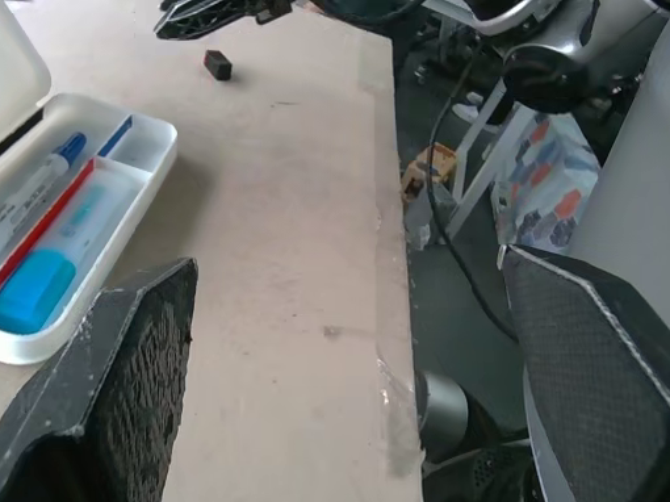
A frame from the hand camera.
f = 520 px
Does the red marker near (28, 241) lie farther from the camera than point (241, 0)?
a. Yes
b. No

b

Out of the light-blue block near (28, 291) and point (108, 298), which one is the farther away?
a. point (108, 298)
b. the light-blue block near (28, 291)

b

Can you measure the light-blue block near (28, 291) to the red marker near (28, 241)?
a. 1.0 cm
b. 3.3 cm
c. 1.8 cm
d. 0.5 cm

b

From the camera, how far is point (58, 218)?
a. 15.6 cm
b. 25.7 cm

b

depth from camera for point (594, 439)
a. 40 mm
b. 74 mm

b

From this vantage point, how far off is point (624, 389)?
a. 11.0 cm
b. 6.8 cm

b

